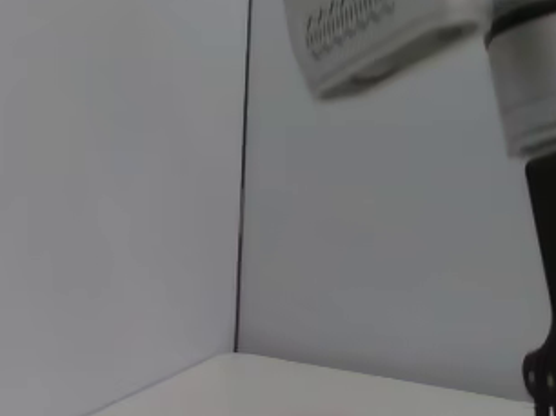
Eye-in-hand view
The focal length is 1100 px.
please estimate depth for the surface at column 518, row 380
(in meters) about 0.951m
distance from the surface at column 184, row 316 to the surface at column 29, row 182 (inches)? about 10.2in
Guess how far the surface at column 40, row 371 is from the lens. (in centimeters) about 76.6cm
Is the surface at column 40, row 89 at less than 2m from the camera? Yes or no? yes
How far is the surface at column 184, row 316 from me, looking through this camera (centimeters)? about 94.6cm
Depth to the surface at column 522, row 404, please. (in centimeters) about 92.8cm
